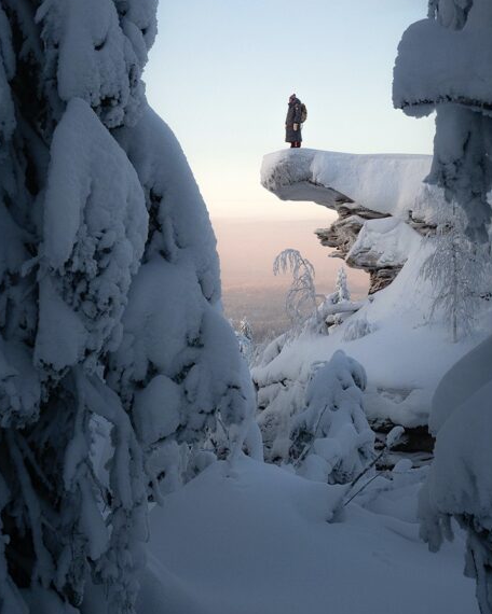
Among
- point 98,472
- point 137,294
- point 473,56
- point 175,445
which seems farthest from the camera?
point 98,472

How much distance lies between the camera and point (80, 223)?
3829mm

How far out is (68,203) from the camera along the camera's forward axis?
3.81 m

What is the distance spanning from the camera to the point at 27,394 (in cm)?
412

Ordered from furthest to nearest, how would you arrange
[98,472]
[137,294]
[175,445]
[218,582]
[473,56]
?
[98,472] > [218,582] > [175,445] > [137,294] > [473,56]

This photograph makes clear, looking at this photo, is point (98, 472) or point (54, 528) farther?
point (98, 472)

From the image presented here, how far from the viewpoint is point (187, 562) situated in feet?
26.4

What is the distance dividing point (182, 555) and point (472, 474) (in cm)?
590

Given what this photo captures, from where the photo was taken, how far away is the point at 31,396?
13.6 ft

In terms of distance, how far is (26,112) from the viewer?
447 cm

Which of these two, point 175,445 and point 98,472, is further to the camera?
point 98,472

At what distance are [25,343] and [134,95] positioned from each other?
66.5 inches

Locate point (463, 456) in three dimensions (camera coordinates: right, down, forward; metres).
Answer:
(0.99, 0.68, 3.06)

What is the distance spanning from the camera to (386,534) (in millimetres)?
9476

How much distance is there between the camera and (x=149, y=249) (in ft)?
15.7

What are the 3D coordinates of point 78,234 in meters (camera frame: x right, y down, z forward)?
(-0.93, -0.41, 3.85)

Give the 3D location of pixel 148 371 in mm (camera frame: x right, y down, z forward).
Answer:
(-644, 423, 4615)

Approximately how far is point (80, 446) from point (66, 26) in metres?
2.56

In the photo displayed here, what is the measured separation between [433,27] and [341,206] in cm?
2319

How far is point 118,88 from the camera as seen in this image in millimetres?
4118

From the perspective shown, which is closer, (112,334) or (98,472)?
(112,334)

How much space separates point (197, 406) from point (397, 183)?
21751 millimetres

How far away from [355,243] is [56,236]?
22467 millimetres
